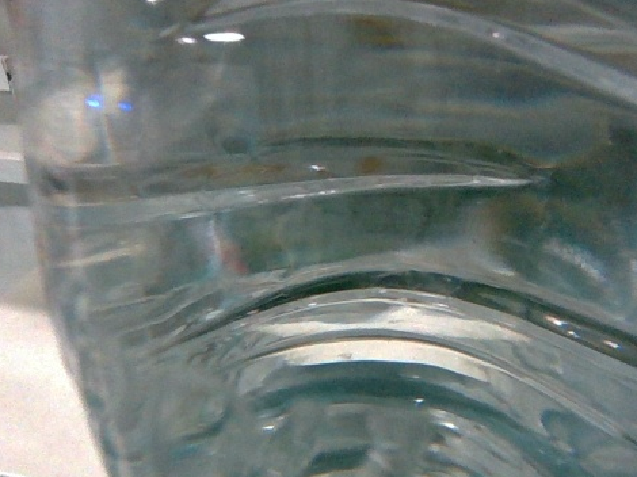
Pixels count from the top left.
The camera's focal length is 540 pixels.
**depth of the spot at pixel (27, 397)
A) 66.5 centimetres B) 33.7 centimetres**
B) 33.7 centimetres

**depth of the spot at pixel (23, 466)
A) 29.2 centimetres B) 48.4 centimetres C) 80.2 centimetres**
A) 29.2 centimetres

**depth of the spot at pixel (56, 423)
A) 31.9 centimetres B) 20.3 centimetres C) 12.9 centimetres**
A) 31.9 centimetres

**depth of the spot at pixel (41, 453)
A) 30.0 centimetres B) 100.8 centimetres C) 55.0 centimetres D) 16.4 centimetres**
A) 30.0 centimetres

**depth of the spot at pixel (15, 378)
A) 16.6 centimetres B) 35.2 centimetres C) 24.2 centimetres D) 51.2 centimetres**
B) 35.2 centimetres

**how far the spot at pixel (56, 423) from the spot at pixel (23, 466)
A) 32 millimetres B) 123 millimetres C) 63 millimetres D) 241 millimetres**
A) 32 millimetres

